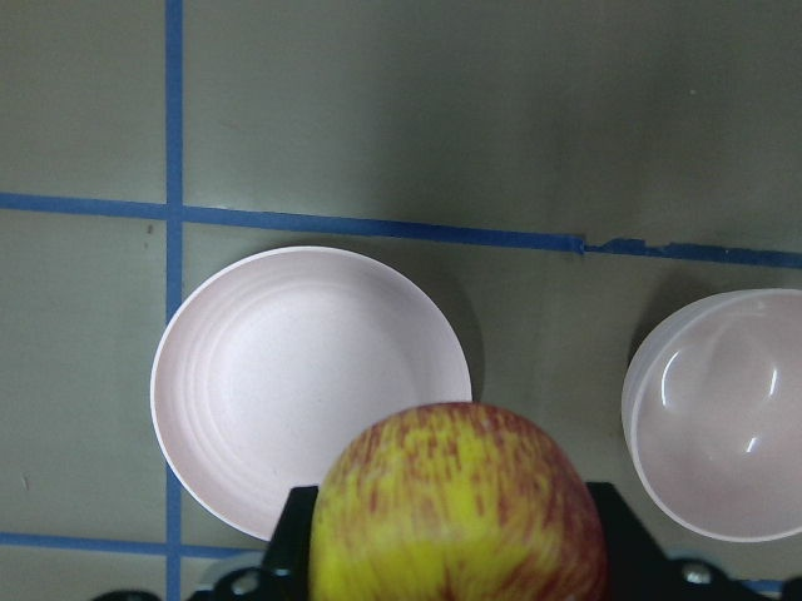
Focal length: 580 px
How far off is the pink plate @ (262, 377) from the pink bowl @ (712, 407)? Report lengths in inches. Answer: Approximately 12.0 inches.
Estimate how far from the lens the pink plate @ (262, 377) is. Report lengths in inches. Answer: Approximately 15.0 inches.
